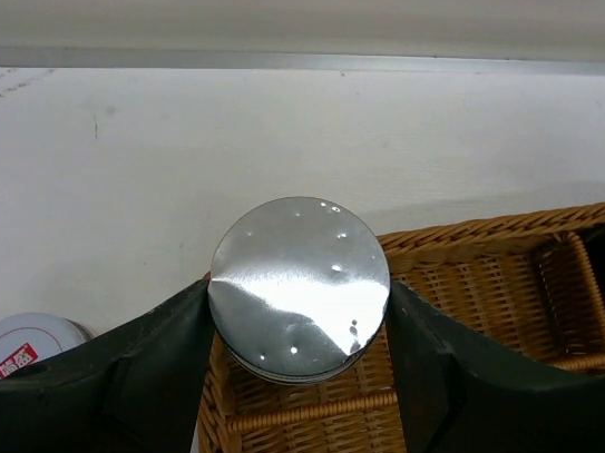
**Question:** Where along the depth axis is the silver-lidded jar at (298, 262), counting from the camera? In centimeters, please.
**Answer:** The camera is 13.3 cm from the silver-lidded jar at (298, 262).

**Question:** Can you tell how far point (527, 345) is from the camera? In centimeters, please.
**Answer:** 32.6 cm from the camera.

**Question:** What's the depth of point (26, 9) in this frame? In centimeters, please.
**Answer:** Roughly 39.6 cm.

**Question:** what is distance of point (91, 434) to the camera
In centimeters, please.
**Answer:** Point (91, 434) sits about 7.0 cm away.

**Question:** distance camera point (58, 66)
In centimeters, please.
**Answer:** Depth: 41.1 cm.

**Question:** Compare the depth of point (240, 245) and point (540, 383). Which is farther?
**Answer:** Point (240, 245), by depth.

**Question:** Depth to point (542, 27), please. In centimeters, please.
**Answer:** It's roughly 41.5 cm from the lens.

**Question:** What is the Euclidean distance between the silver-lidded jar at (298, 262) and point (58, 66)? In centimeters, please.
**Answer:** Straight line: 39.1 cm.

